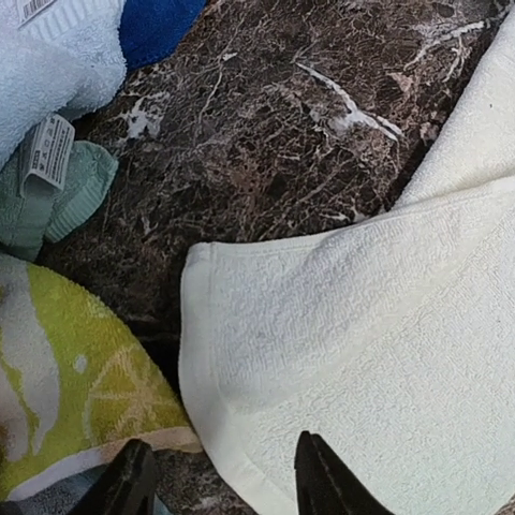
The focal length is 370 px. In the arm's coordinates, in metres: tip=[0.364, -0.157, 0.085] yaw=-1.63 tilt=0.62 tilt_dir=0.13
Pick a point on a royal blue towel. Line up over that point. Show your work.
Royal blue towel: at (155, 26)
Spot straight below the gripper: (241, 414)
Error right in the picture: about -0.043 m
Error up in the picture: about 0.203 m
Picture right, in the arm's axes = (cos(yaw), sin(yaw)) = (cos(-1.63), sin(-1.63)) = (-0.059, -0.998)
Picture up, in the arm's axes = (-sin(yaw), cos(yaw)) = (0.998, -0.059)
Move = error right * picture right + error up * picture up = -0.043 * (-0.059, -0.998) + 0.203 * (0.998, -0.059) = (0.205, 0.031) m
New position = tip + move = (0.364, -0.157) + (0.205, 0.031) = (0.569, -0.126) m
Distance to move = sqrt(0.205^2 + 0.031^2) = 0.207 m
Lined up before the move (within 0.02 m)? 0.207 >= 0.02, so no
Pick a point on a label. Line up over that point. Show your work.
Label: at (47, 145)
Spot straight below the gripper: (241, 414)
Error right in the picture: about -0.071 m
Error up in the picture: about 0.106 m
Picture right, in the arm's axes = (cos(yaw), sin(yaw)) = (cos(-1.63), sin(-1.63)) = (-0.059, -0.998)
Picture up, in the arm's axes = (-sin(yaw), cos(yaw)) = (0.998, -0.059)
Move = error right * picture right + error up * picture up = -0.071 * (-0.059, -0.998) + 0.106 * (0.998, -0.059) = (0.110, 0.065) m
New position = tip + move = (0.364, -0.157) + (0.110, 0.065) = (0.474, -0.092) m
Distance to move = sqrt(0.110^2 + 0.065^2) = 0.128 m
Lined up before the move (within 0.02 m)? 0.128 >= 0.02, so no
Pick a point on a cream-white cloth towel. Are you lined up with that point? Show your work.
Cream-white cloth towel: at (402, 335)
Spot straight below the gripper: (241, 414)
Error right in the picture: about 0.070 m
Error up in the picture: about 0.029 m
Picture right, in the arm's axes = (cos(yaw), sin(yaw)) = (cos(-1.63), sin(-1.63)) = (-0.059, -0.998)
Picture up, in the arm's axes = (-sin(yaw), cos(yaw)) = (0.998, -0.059)
Move = error right * picture right + error up * picture up = 0.070 * (-0.059, -0.998) + 0.029 * (0.998, -0.059) = (0.025, -0.072) m
New position = tip + move = (0.364, -0.157) + (0.025, -0.072) = (0.389, -0.229) m
Distance to move = sqrt(0.025^2 + (-0.072)^2) = 0.076 m
Lined up (within 0.02 m)? 0.076 >= 0.02, so no
